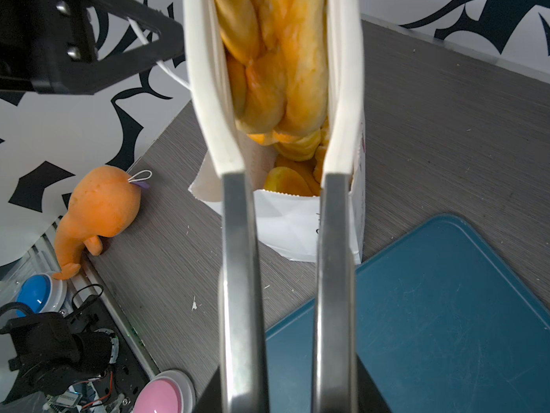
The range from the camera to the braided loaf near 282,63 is eleven centimetres.
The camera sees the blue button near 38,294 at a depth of fifty-one centimetres.
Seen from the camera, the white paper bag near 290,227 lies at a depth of twenty-three centimetres.
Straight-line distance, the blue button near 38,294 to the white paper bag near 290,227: fifty-four centimetres.
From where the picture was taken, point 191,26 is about eight centimetres away.
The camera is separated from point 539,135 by thirty-six centimetres.
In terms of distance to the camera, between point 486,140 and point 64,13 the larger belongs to point 486,140.
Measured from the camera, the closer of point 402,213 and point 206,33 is point 206,33.
